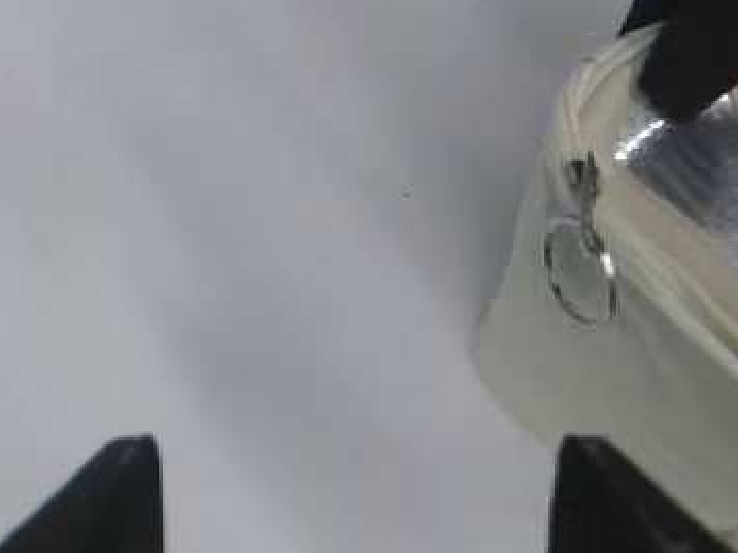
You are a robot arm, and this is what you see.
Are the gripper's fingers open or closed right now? Open, with a wide gap.
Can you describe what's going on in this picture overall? A cream-coloured pouch with a metal ring on its zipper pull sits at the right side of a plain, pale surface. Something shiny and something black show near its top edge. Two dark gripper fingertips poke in along the bottom of the view.
Determine how far the end effector tips are from the zipper near (x=578, y=267). I need it in mm. A rough figure will do. about 144 mm
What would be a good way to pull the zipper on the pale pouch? Hook the metal ring and pull gently.
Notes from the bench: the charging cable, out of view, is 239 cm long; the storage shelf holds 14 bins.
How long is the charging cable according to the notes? The charging cable is 239 cm long.
